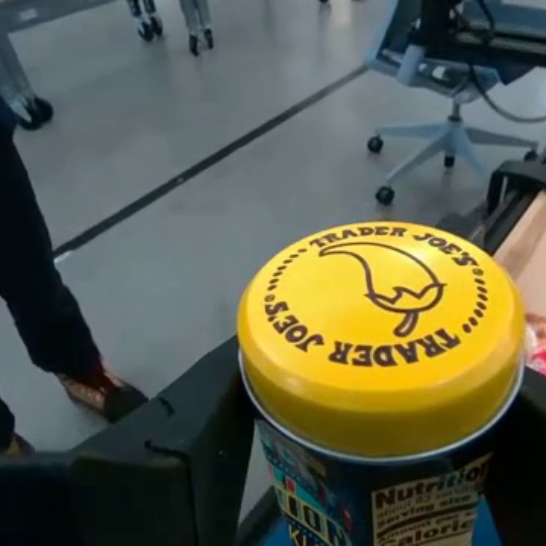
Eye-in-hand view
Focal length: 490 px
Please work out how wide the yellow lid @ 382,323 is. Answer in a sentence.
The yellow lid @ 382,323 is roughly 4.3 centimeters across.
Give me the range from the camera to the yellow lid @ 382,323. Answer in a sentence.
The depth of the yellow lid @ 382,323 is 7.5 centimeters.
